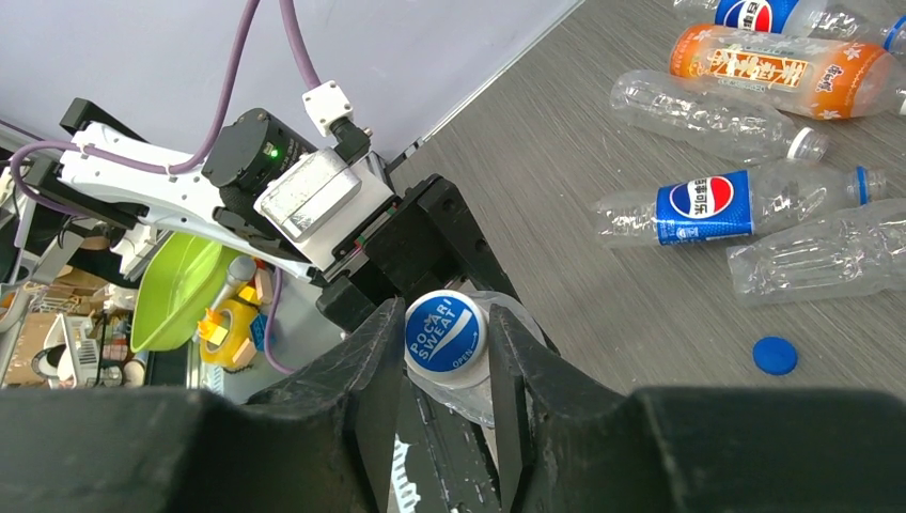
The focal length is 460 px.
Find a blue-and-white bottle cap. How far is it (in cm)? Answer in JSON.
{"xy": [444, 317], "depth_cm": 14.1}
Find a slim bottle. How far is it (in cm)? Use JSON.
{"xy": [822, 79], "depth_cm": 38.9}
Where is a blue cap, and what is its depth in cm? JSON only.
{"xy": [775, 355], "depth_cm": 37.4}
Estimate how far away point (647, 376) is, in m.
0.436
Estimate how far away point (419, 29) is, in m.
0.719
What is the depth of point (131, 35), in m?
0.613
